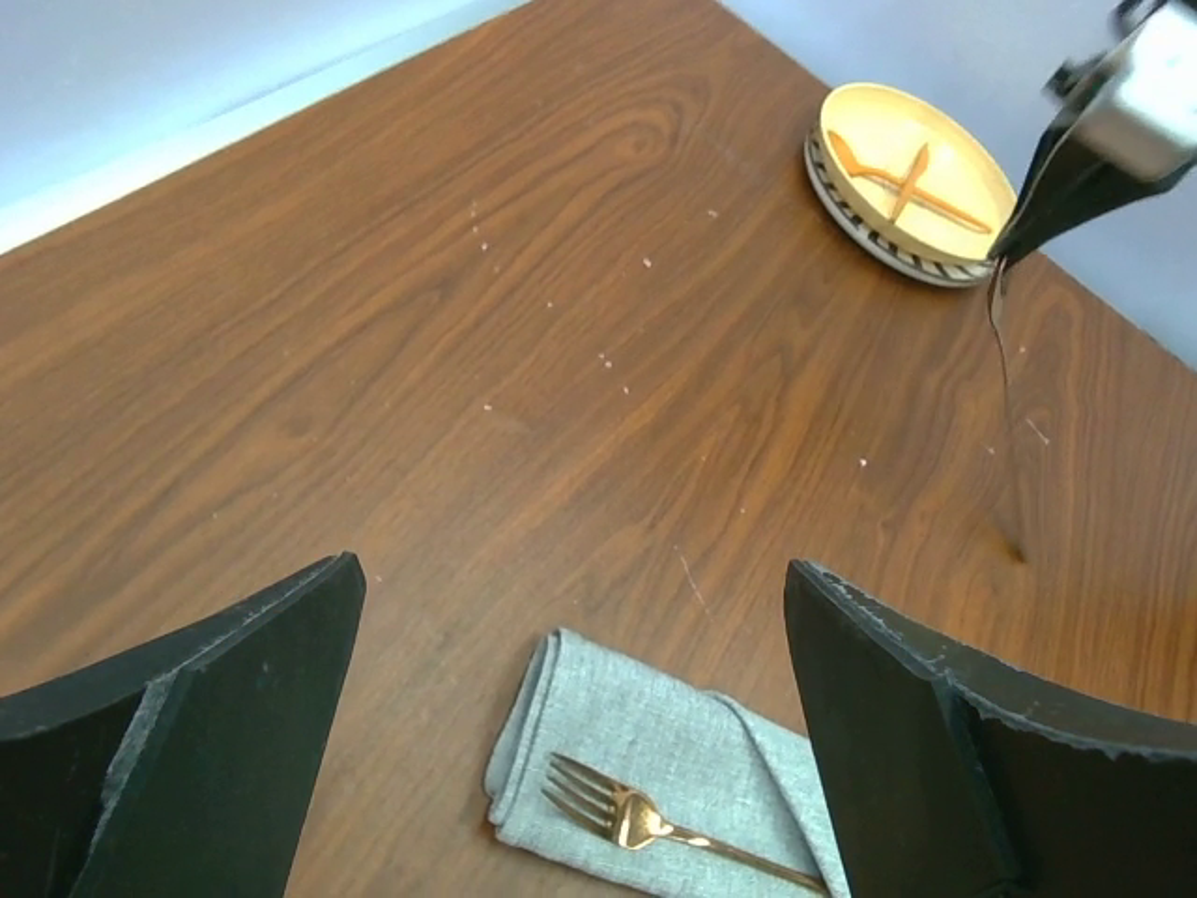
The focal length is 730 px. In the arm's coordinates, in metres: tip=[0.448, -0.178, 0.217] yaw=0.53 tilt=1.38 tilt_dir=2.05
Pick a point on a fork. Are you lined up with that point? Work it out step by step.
Fork: at (605, 805)
Going straight down, the gripper lands at: (449, 738)
Error right in the picture: about 0.065 m
Error up in the picture: about -0.025 m
Picture right, in the arm's axes = (cos(yaw), sin(yaw)) = (cos(0.53), sin(0.53)) = (0.863, 0.506)
Picture up, in the arm's axes = (-sin(yaw), cos(yaw)) = (-0.506, 0.863)
Move = error right * picture right + error up * picture up = 0.065 * (0.863, 0.506) + (-0.025) * (-0.506, 0.863) = (0.069, 0.011) m
Goal = tip + move = (0.448, -0.178) + (0.069, 0.011) = (0.517, -0.167) m
Length of the move = sqrt(0.069^2 + 0.011^2) = 0.070 m
Lined up (within 0.02 m)? 0.070 >= 0.02, so no
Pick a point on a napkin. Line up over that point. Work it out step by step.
Napkin: at (724, 775)
Going straight down, the gripper lands at: (449, 738)
Error right in the picture: about 0.123 m
Error up in the picture: about -0.012 m
Picture right, in the arm's axes = (cos(yaw), sin(yaw)) = (cos(0.53), sin(0.53)) = (0.863, 0.506)
Picture up, in the arm's axes = (-sin(yaw), cos(yaw)) = (-0.506, 0.863)
Move = error right * picture right + error up * picture up = 0.123 * (0.863, 0.506) + (-0.012) * (-0.506, 0.863) = (0.112, 0.052) m
Goal = tip + move = (0.448, -0.178) + (0.112, 0.052) = (0.560, -0.126) m
Length of the move = sqrt(0.112^2 + 0.052^2) = 0.123 m
Already lined up (within 0.02 m)? 0.123 >= 0.02, so no
